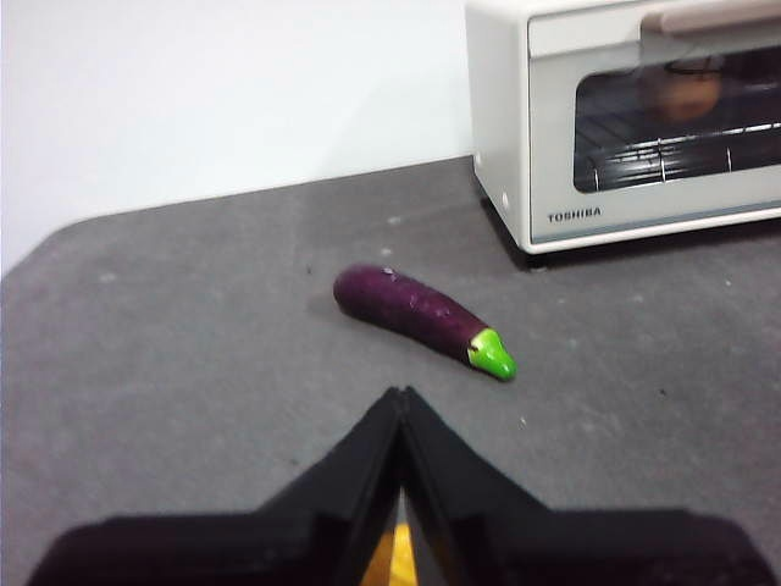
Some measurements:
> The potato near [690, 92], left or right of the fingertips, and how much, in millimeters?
201 millimeters right
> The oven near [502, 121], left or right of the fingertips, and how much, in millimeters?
81 millimeters right
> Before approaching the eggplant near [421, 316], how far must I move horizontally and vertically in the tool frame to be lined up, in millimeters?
14 millimeters right, then 77 millimeters down
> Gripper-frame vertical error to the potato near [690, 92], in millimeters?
67 millimeters up
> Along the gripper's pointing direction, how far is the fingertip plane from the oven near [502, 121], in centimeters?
about 36.3 centimeters
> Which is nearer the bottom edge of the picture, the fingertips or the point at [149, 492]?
the point at [149, 492]
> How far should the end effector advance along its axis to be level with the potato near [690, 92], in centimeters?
about 30.8 centimeters
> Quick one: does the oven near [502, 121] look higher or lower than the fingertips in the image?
higher
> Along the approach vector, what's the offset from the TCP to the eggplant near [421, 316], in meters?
about 0.245 meters
